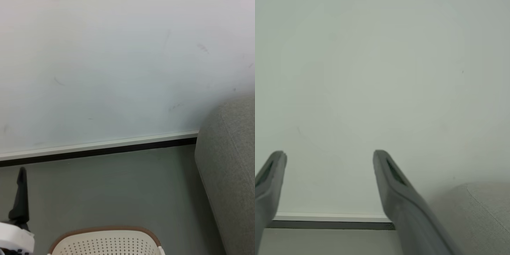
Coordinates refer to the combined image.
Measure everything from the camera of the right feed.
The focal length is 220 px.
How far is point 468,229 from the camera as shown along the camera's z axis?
1.866ft

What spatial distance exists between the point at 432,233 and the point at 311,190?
2.105 feet

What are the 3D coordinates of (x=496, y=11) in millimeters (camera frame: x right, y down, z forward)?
(274, -285, 615)

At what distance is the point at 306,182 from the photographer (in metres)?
0.623

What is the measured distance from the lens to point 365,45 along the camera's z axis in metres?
0.523

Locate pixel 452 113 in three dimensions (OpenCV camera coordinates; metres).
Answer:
(0.197, -0.040, 0.704)

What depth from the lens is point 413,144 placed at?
704 millimetres

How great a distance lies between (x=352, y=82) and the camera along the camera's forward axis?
54.7cm

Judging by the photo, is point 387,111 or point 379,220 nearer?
point 387,111

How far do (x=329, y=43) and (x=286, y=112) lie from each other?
0.197 m

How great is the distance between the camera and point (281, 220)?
2.112ft

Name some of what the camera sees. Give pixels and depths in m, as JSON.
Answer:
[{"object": "seat", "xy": [495, 231], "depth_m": 0.531}]

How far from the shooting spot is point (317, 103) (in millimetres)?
532

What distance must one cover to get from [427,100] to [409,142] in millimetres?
135

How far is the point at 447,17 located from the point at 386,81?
200 millimetres

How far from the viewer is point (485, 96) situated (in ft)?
2.362

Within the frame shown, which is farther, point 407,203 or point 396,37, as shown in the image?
point 396,37

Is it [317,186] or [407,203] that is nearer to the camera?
[407,203]
